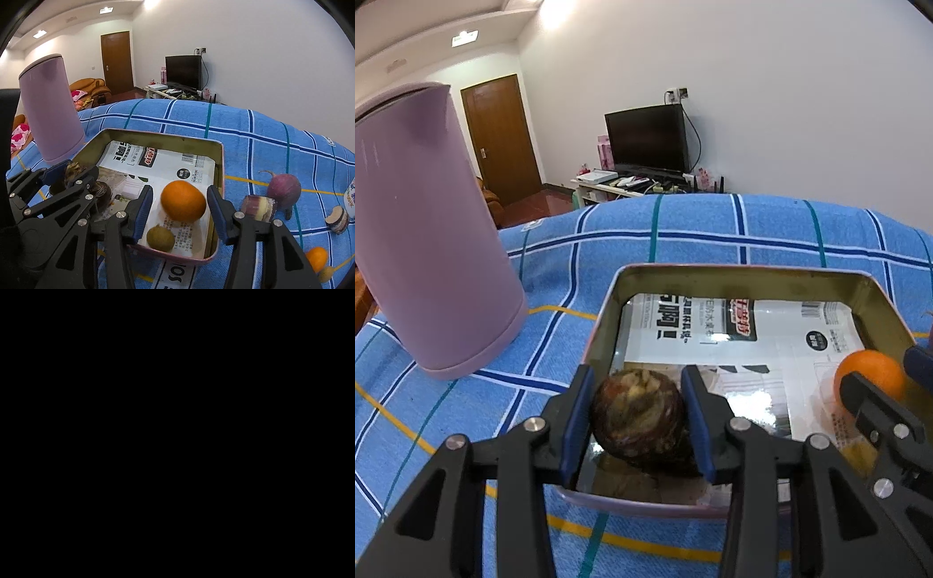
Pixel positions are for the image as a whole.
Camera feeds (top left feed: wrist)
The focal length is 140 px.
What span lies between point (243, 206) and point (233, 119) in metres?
0.156

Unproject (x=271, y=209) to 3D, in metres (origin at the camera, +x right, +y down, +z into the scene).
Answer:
(0.095, 0.059, 0.109)

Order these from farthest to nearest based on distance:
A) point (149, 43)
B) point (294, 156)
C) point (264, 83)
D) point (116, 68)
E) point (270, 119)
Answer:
point (116, 68) → point (149, 43) → point (264, 83) → point (270, 119) → point (294, 156)

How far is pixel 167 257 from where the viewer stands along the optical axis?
3.10 inches

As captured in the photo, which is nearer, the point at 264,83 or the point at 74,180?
the point at 74,180

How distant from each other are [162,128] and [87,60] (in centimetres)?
433.2

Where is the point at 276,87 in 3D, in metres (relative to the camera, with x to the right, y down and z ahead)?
(0.832, -0.562, 0.846)

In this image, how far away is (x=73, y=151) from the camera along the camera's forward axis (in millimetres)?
238

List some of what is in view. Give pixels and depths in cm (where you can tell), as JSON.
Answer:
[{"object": "small greenish-brown fruit", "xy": [160, 238], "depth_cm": 10.6}, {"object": "tin tray", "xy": [219, 169]}, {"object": "purple radish", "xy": [284, 191], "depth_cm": 12.0}, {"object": "printed paper", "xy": [169, 164], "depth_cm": 20.7}, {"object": "tall purple jug", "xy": [51, 107]}, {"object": "cut stub", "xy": [258, 208], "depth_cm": 11.5}]

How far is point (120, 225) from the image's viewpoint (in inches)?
2.55

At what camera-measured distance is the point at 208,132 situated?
228 mm

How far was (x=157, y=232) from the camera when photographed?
0.363 feet

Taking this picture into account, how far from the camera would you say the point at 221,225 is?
0.071 meters

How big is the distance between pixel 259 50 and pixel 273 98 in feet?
1.497

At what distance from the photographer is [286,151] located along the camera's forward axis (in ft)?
0.612

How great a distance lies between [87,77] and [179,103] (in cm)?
425.9

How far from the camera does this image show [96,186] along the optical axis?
0.143 meters

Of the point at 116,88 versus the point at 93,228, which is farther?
the point at 116,88
